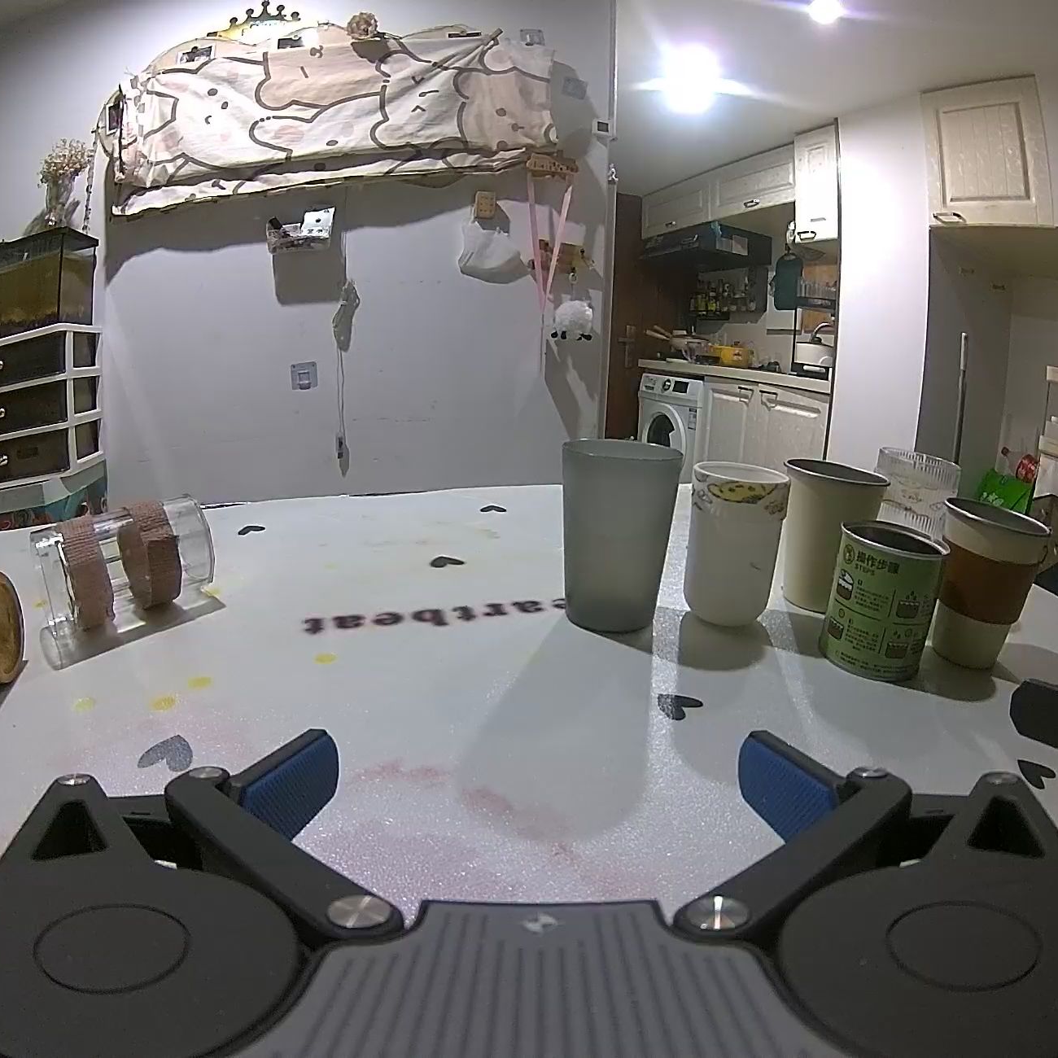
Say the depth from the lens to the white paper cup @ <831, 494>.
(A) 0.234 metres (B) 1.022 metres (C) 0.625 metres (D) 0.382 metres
D
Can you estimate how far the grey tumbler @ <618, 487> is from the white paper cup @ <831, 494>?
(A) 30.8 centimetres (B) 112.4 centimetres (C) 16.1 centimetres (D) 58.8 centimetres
C
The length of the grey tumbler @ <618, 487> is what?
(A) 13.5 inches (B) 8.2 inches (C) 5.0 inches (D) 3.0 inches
C
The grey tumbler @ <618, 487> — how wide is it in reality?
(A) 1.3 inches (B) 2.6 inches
B
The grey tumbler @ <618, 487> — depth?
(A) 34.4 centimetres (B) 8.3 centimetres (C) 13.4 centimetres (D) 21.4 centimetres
A
